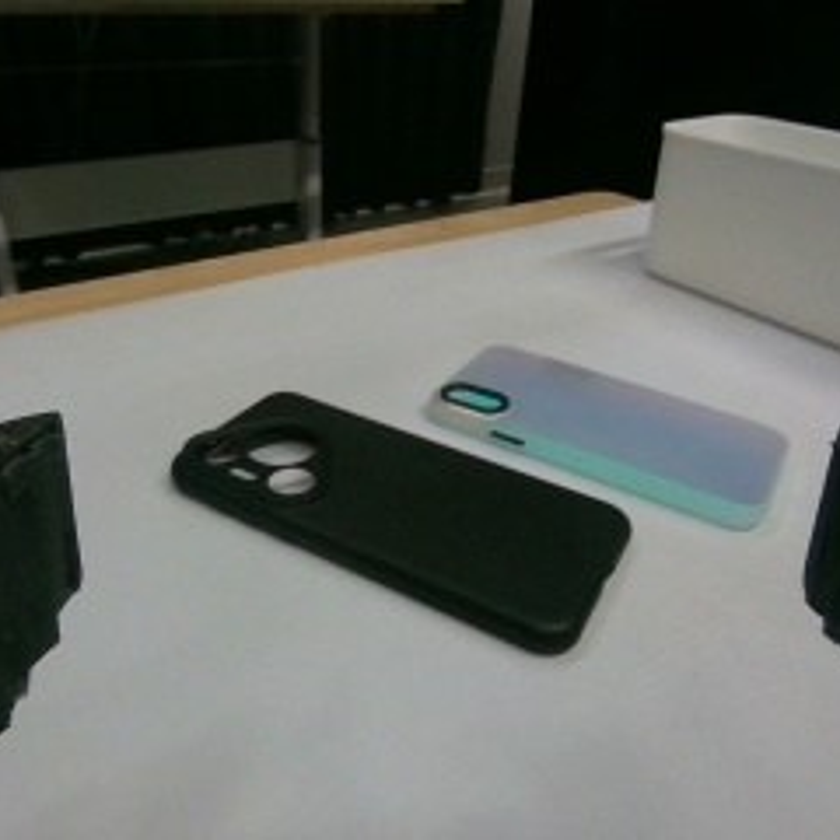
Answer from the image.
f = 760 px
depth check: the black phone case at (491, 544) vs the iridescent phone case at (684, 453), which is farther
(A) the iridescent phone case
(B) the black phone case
(A) the iridescent phone case
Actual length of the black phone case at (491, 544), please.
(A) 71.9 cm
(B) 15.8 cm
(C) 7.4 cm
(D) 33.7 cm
(B) 15.8 cm
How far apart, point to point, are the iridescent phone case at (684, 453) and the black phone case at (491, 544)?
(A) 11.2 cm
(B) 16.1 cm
(A) 11.2 cm
